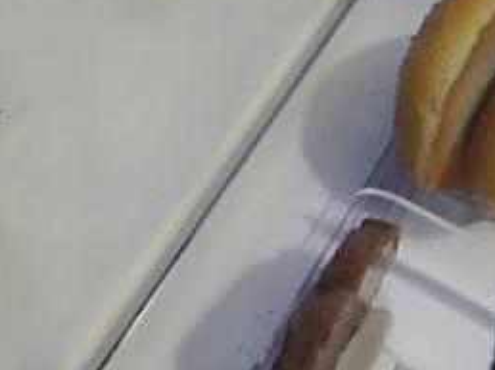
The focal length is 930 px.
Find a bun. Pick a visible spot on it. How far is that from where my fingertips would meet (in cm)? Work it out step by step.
Where the fingertips would meet: at (182, 289), depth ≈ 12.2 cm
Bun: at (494, 10), depth ≈ 33.4 cm
Ahead = object depth - fingertip depth = 33.4 - 12.2 = 21.2 cm
Right of the fingertips ≈ 11.0 cm
Down from the fingertips ≈ -5.6 cm
Total distance = √(ahead² + right² + down²) = √(21.2² + 11.0² + (-5.6)²) = 24.5 cm
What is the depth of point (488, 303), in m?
0.383
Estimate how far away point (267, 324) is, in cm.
39.2
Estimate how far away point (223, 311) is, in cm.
39.7
